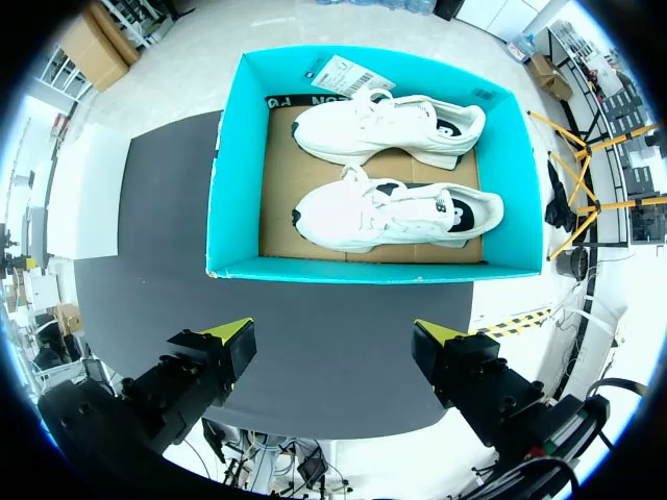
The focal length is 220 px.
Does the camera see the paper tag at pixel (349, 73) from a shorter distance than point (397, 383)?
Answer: Yes
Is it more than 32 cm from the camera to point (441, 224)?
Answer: No
